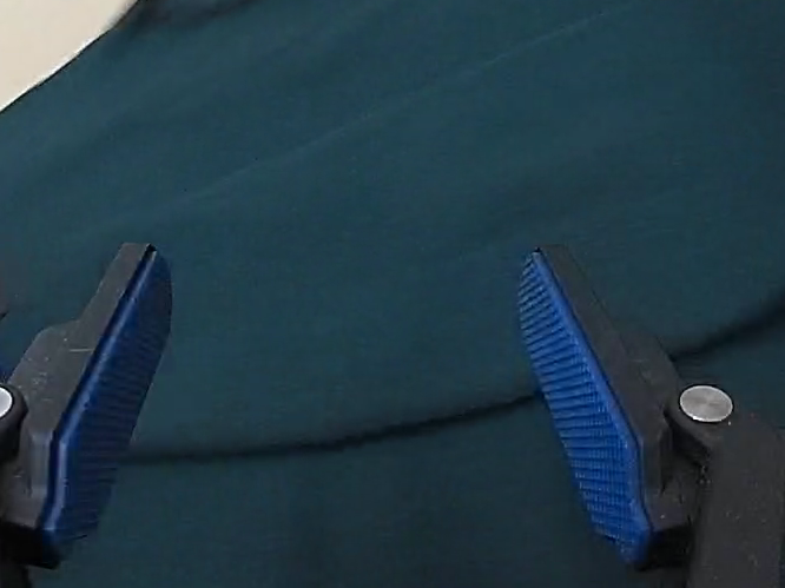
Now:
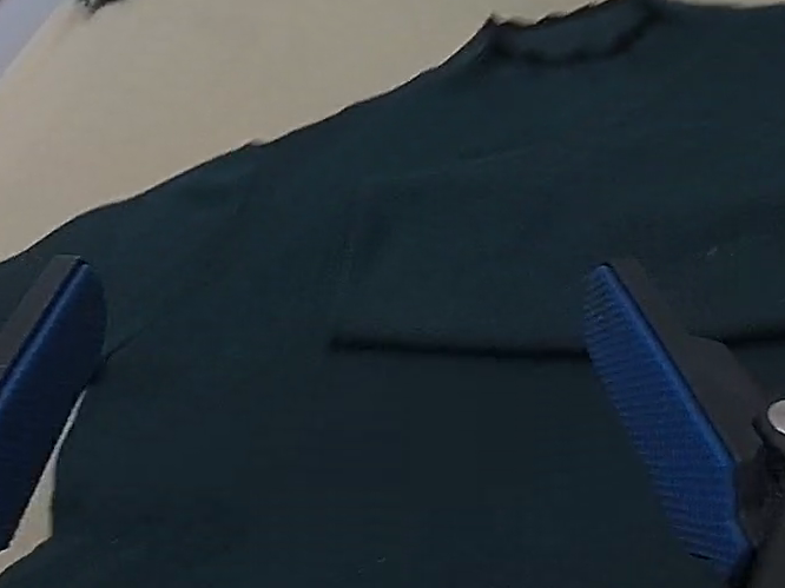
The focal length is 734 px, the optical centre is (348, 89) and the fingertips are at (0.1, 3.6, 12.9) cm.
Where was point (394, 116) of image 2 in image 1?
[63, 99]
